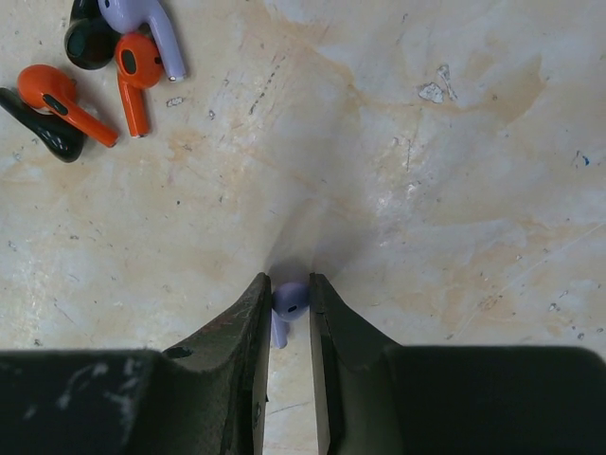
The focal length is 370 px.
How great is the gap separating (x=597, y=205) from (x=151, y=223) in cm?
16.6

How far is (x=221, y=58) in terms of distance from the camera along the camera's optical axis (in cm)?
11.9

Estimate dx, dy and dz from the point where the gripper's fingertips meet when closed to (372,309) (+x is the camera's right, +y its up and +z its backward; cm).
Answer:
(3.3, -1.3, -0.6)

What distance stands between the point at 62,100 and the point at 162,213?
0.049 metres

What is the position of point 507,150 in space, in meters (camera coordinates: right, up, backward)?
(0.070, 0.027, -0.126)

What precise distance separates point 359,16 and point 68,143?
103mm

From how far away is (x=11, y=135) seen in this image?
0.438 ft

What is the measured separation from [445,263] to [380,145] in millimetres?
54

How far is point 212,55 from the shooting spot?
0.119 metres

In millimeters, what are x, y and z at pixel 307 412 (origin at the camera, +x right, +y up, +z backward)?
(2, -90, -183)

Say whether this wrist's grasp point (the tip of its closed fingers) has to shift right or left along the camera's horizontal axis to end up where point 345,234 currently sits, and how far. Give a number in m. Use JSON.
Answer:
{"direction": "right", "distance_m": 0.020}

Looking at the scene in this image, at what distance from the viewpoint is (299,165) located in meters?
0.132

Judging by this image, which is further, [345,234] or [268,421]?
[268,421]

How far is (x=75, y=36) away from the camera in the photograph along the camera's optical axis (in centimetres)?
10.8

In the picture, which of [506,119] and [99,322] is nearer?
[506,119]

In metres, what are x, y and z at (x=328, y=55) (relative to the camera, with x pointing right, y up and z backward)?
(0.008, 0.056, -0.117)

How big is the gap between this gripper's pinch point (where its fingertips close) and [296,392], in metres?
0.064

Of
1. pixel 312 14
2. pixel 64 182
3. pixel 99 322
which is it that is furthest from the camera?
pixel 99 322

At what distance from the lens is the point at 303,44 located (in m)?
0.116

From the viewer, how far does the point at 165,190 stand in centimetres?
13.9

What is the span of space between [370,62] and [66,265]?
144 mm

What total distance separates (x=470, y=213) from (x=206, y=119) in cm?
10.0

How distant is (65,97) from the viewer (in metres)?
0.117

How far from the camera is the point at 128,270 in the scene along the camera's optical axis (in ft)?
0.507

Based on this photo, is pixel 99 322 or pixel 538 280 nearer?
pixel 538 280

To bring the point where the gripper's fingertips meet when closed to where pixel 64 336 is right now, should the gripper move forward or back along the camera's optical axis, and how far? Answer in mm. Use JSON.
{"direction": "forward", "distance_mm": 22}

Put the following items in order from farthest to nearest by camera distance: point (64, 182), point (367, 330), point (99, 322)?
point (99, 322), point (64, 182), point (367, 330)
